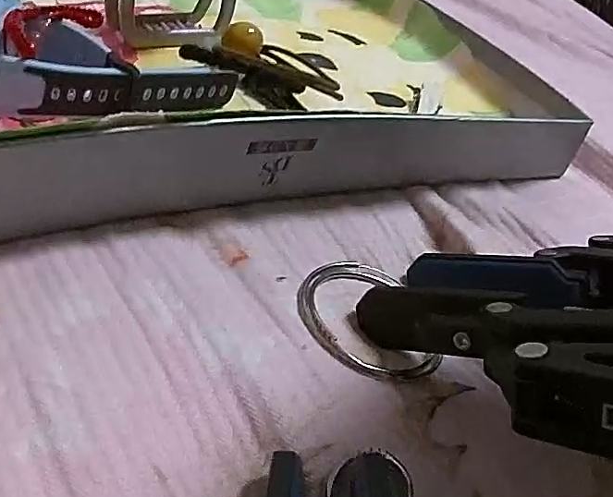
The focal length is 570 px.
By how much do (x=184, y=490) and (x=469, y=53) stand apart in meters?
0.308

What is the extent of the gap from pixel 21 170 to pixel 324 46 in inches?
8.82

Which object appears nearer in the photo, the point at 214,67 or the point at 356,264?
the point at 356,264

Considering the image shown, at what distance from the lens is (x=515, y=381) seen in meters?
0.104

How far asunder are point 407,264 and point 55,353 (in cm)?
11.2

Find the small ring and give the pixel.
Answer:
(333, 490)

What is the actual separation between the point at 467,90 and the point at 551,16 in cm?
34.3

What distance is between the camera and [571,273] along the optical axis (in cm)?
16.0

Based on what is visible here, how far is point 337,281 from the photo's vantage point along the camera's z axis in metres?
0.169

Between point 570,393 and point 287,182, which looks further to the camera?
point 287,182

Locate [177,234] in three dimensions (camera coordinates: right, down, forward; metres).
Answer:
(-0.038, -0.005, 0.165)

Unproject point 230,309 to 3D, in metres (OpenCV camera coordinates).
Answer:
(-0.020, 0.016, 0.147)

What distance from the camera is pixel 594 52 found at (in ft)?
1.574

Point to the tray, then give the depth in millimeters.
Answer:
(168, 173), 158 millimeters

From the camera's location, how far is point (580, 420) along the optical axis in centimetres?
9.5

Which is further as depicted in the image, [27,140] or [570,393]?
[27,140]

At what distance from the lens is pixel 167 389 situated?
12.1 cm

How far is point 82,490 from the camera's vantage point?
0.314 feet

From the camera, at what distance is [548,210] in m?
0.238
